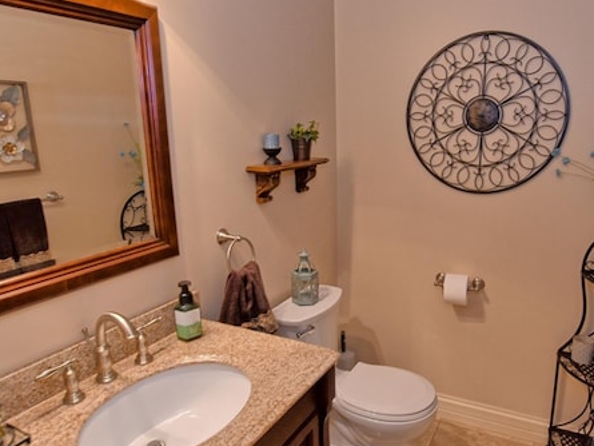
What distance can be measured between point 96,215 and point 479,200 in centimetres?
165

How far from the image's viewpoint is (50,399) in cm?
119

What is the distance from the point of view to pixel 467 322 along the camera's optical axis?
231 centimetres

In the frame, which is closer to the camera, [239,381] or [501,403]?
[239,381]

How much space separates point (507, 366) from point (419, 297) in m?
0.55

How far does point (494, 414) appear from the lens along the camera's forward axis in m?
2.32

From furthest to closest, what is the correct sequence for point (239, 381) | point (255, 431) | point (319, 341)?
point (319, 341), point (239, 381), point (255, 431)

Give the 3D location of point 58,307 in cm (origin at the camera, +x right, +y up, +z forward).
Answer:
(-60, -21, 122)

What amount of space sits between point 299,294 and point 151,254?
0.72m

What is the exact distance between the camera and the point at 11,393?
112 cm

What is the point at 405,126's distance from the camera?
7.48 feet

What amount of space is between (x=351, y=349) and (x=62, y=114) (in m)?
2.02

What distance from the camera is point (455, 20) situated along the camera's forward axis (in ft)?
6.76

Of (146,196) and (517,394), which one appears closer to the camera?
(146,196)

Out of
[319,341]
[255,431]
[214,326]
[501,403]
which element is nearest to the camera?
[255,431]

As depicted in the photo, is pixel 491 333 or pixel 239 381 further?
pixel 491 333

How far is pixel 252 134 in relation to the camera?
182cm

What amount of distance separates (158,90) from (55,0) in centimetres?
33

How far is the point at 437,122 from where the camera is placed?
2181 mm

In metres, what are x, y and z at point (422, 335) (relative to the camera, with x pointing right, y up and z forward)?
(0.68, -0.61, 2.45)

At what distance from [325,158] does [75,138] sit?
4.28 feet

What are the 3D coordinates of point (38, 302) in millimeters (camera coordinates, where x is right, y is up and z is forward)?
(-621, -192, 1175)

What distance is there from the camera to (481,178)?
212 cm
